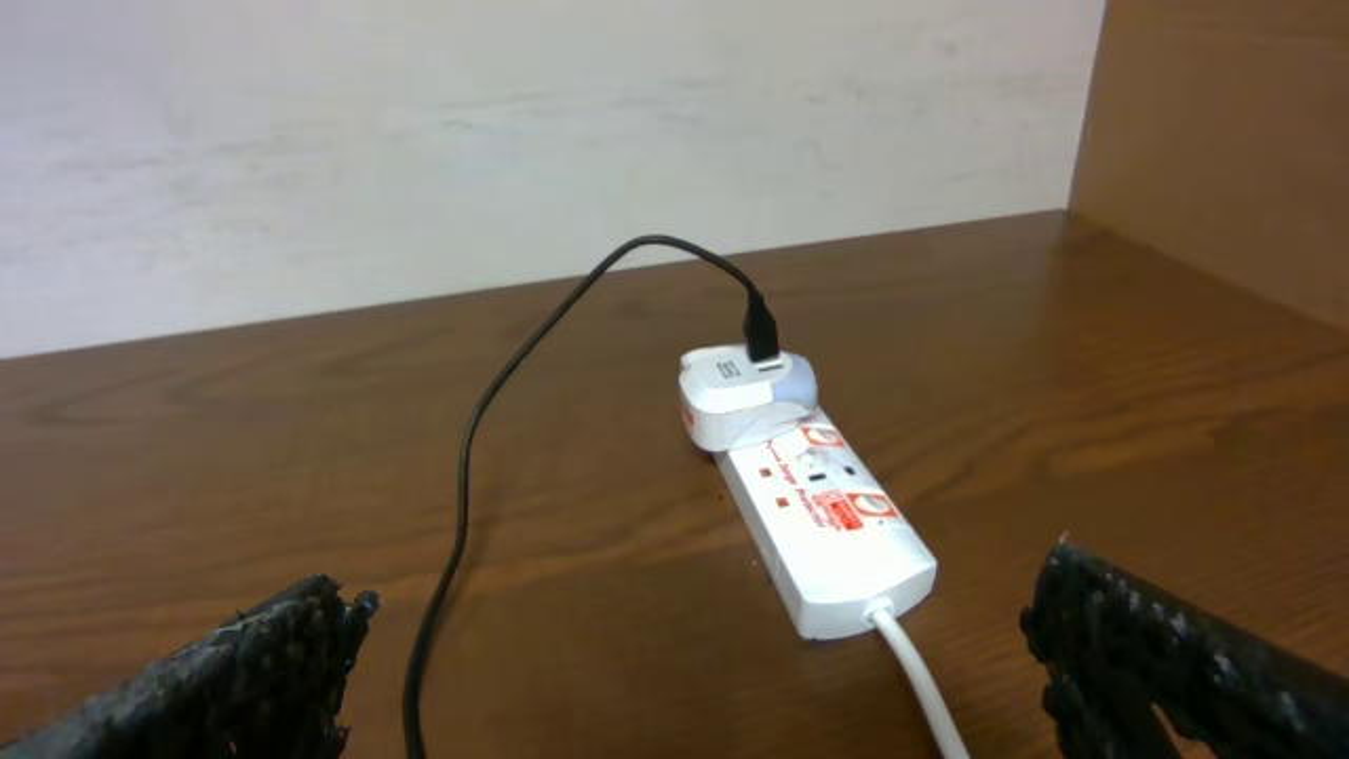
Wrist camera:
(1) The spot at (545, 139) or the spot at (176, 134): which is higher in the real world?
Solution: the spot at (176, 134)
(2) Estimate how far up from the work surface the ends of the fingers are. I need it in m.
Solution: 0.163m
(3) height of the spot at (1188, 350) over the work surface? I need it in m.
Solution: 0.000m
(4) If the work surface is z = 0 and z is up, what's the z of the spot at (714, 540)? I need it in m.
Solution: 0.000m
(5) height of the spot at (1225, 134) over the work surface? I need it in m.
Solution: 0.104m
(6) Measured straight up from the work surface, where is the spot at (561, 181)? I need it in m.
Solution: 0.086m
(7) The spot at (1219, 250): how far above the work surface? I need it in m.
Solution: 0.022m
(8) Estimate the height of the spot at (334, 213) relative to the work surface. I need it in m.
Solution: 0.084m
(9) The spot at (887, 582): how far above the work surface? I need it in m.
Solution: 0.022m
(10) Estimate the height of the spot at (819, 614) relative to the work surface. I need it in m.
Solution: 0.017m
